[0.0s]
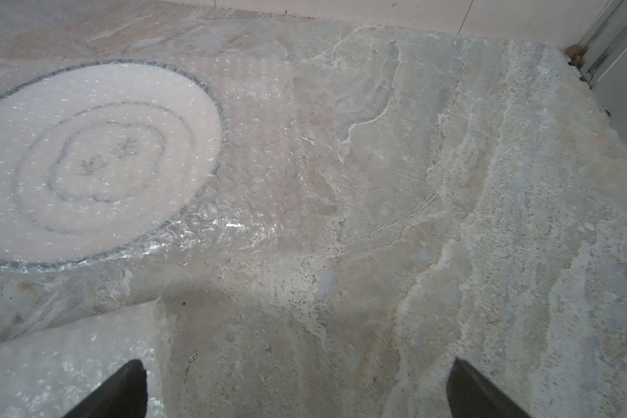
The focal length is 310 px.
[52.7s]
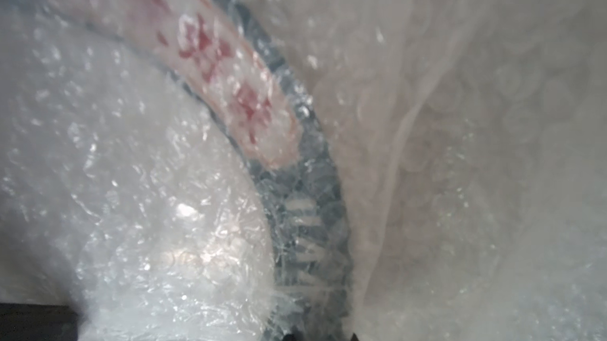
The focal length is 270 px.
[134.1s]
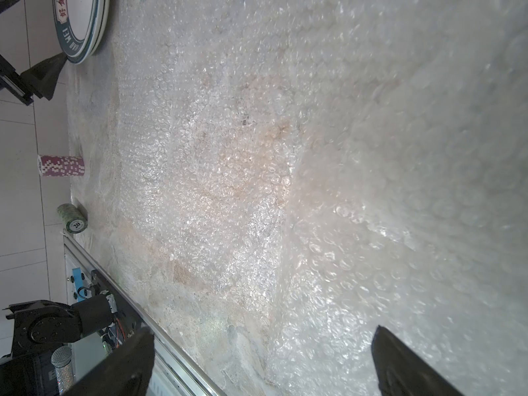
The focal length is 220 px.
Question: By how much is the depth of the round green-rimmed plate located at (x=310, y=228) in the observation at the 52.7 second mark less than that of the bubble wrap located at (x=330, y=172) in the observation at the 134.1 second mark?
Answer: 8.4 centimetres

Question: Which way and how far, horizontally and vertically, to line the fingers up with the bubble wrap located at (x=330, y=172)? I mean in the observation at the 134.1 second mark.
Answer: 5.4 centimetres right and 2.8 centimetres up

